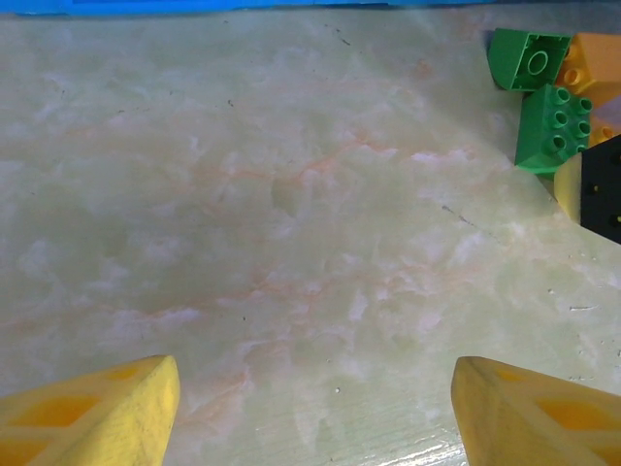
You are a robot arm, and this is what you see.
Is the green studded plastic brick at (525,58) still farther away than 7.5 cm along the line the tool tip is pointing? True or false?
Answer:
true
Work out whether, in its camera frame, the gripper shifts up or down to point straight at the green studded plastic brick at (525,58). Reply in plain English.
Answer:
Head up to aim at the green studded plastic brick at (525,58).
